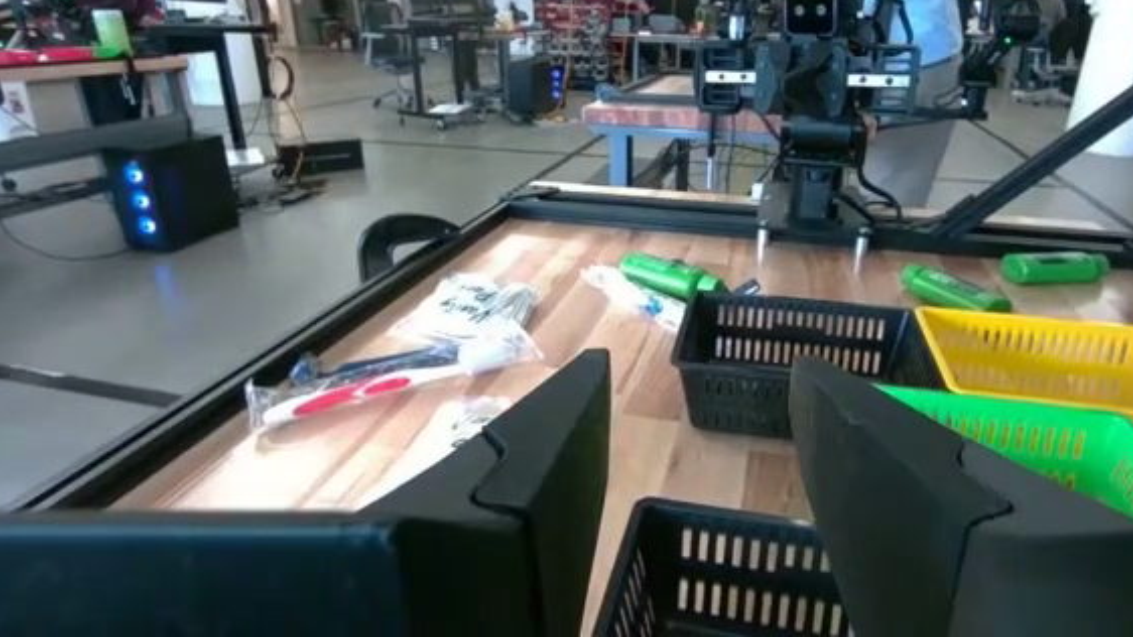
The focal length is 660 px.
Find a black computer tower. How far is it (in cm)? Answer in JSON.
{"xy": [170, 180], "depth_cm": 280.3}
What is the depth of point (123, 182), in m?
2.750
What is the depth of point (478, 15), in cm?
432.1
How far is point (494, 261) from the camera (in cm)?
66.4
